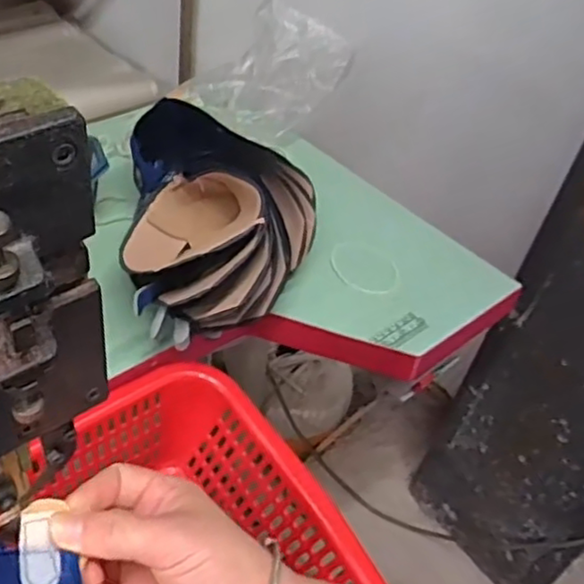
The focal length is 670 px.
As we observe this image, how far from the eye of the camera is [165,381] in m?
0.584

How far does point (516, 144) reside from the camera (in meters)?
1.089

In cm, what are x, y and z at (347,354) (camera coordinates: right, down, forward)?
(4.8, 5.5, 64.7)

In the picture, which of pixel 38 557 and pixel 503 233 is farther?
pixel 503 233

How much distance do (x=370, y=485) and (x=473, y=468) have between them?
0.193m

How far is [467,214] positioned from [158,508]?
1033 millimetres

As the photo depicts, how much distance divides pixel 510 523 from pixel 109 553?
2.910 ft

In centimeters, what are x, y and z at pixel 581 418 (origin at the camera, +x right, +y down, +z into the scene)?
(35.3, 15.0, 90.2)

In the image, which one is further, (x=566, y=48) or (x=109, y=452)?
(x=566, y=48)

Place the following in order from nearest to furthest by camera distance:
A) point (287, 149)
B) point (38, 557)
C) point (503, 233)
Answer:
point (38, 557)
point (287, 149)
point (503, 233)

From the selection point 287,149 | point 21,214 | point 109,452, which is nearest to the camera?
point 21,214

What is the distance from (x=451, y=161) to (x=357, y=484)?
59.4cm

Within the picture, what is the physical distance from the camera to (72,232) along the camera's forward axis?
222 mm

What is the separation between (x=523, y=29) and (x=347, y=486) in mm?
773

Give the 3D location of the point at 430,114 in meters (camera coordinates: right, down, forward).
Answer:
(0.247, -0.332, 1.238)

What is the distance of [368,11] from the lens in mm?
1246

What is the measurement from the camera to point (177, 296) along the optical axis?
0.527 meters

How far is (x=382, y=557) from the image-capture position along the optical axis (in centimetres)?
114.8

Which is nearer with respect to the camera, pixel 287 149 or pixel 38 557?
pixel 38 557

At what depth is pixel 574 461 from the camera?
932 mm

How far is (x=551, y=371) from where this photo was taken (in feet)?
2.968

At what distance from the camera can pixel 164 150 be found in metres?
0.639

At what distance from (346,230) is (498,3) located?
1.504ft
